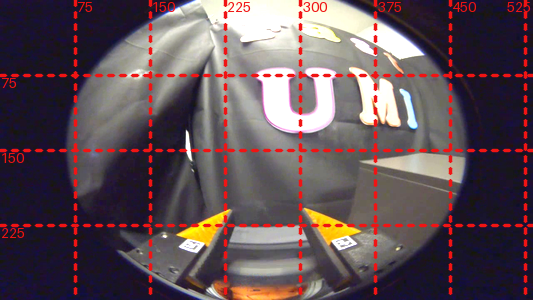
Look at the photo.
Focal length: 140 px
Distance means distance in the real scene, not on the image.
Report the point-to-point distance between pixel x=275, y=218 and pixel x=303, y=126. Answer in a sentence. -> Measured point to point, pixel x=275, y=218 and pixel x=303, y=126 are 30.7 centimetres apart.
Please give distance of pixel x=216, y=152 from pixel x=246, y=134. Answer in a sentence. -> Taking depth into account, pixel x=216, y=152 and pixel x=246, y=134 are 9.6 centimetres apart.
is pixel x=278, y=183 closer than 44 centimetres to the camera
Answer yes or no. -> yes
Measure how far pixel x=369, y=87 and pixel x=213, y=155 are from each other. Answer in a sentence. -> distance from pixel x=369, y=87 to pixel x=213, y=155 is roughly 55.0 centimetres
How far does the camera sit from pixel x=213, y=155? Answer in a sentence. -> The estimated depth of pixel x=213, y=155 from the camera is 34.1 centimetres.
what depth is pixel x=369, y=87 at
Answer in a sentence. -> In this image, the depth of pixel x=369, y=87 is roughly 30.9 centimetres.
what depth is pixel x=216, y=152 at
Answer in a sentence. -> From where the picture was taken, pixel x=216, y=152 is about 34.1 centimetres away.
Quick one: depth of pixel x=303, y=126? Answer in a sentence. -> Measured from the camera, pixel x=303, y=126 is 33.6 centimetres away.
